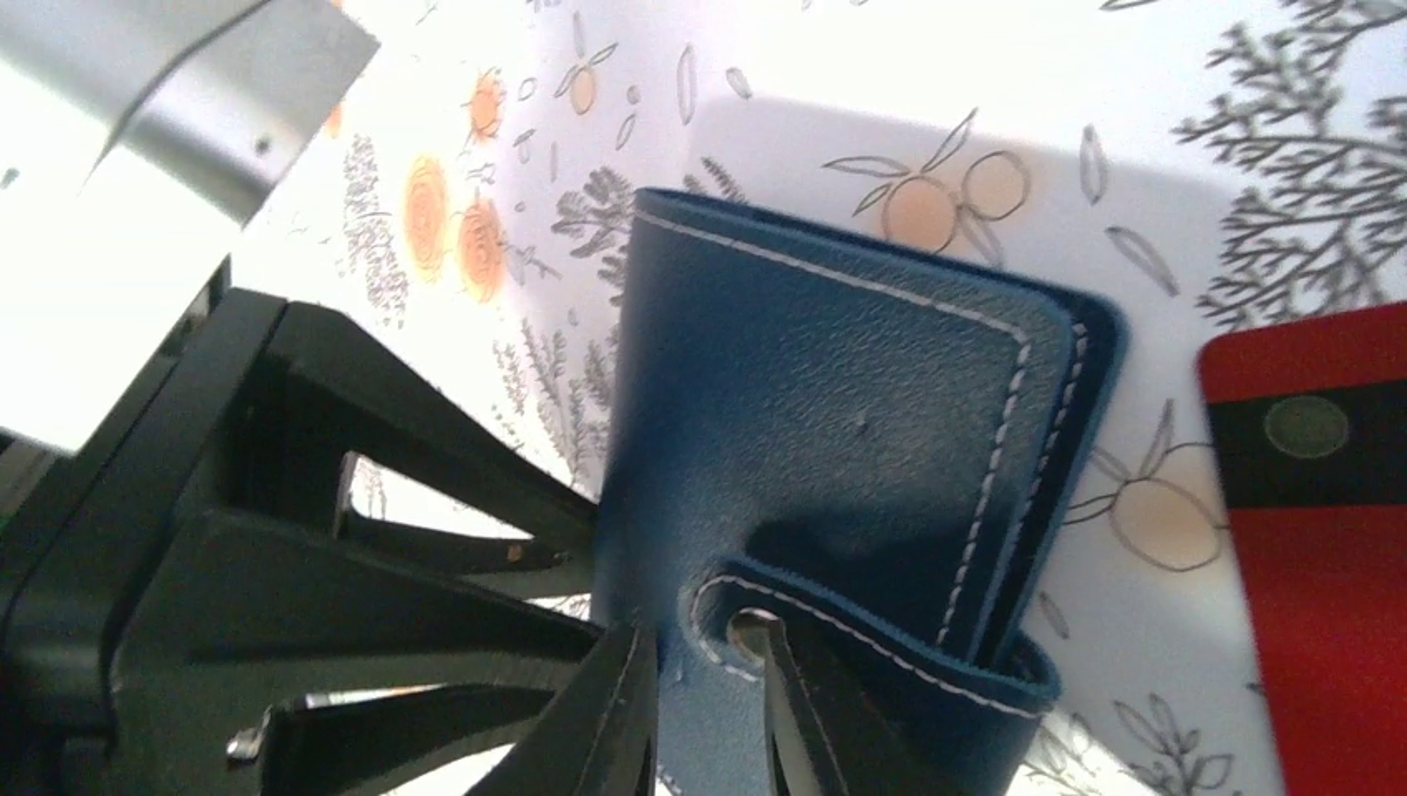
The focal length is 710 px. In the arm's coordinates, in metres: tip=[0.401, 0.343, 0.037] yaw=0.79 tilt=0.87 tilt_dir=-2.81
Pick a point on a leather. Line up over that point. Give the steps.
Leather: pixel (861, 382)
Where the gripper would land: (749, 646)
Gap right in the picture: about 0.015 m
Gap up in the picture: about 0.037 m
Picture right, in the arm's axes = (cos(yaw), sin(yaw)) = (cos(0.79), sin(0.79)) = (0.704, 0.710)
Picture up, in the arm's axes = (-sin(yaw), cos(yaw)) = (-0.710, 0.704)
Move = gap right * picture right + gap up * picture up = 0.015 * (0.704, 0.710) + 0.037 * (-0.710, 0.704) = (-0.016, 0.037) m
New position = tip + move = (0.401, 0.343) + (-0.016, 0.037) = (0.385, 0.380) m
Length of the move = sqrt((-0.016)^2 + 0.037^2) = 0.040 m
Lined up before the move (within 0.02 m)? 0.040 >= 0.02, so no
